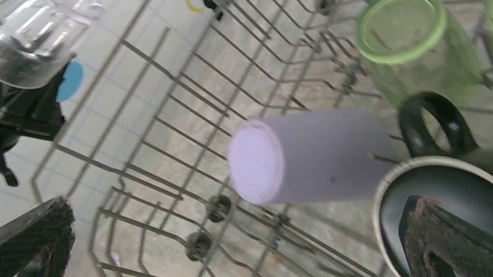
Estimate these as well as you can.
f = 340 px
Excluding the object nearer the left edge of the view, which one remains, the lavender tumbler at x=312, y=156 or the mug?
the mug

If a sideways scanning beam hits the lavender tumbler at x=312, y=156 after the mug, is it travelling toward the right or left?
left

With the least rotation, the arm should get the green tumbler at x=411, y=39 off the edge of the image. Should the camera yaw right or left?
left

Moving sideways at a steady speed, the green tumbler at x=411, y=39 would exit the picture slowest by heading which way, right or left?
left

